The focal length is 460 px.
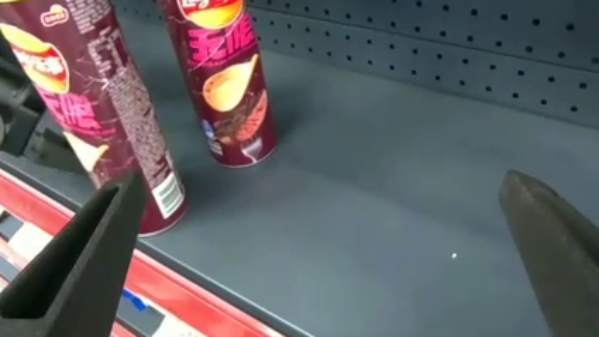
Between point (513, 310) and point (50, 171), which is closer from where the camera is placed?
point (513, 310)

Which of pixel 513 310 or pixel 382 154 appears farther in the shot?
pixel 382 154

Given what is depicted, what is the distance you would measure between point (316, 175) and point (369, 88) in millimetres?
137

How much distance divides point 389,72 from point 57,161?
33.3 cm

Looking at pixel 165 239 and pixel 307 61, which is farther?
pixel 307 61

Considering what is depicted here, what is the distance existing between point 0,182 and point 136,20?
0.323 metres

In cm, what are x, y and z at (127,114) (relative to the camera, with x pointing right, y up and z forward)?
(-10.6, 3.2, 28.7)

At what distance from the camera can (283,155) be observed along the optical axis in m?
0.422

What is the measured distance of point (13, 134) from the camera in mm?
388

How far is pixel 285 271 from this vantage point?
0.330 meters

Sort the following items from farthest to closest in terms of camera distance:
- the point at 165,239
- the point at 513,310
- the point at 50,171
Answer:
the point at 50,171
the point at 165,239
the point at 513,310

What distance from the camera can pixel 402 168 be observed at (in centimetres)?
39.3

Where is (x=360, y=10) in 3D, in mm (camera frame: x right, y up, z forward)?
(58, 152, 466)

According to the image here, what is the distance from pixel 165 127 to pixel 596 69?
389 millimetres

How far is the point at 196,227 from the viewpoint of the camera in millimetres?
371

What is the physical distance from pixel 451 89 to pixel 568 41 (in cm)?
10.7

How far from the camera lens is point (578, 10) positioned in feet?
1.186

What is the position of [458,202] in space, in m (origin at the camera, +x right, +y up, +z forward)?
(0.122, -0.027, 0.361)

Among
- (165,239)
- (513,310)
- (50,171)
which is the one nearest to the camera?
(513,310)

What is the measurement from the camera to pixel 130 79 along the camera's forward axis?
283 mm

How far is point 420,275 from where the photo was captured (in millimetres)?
316

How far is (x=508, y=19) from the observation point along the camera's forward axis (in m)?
0.393

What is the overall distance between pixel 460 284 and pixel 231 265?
160mm
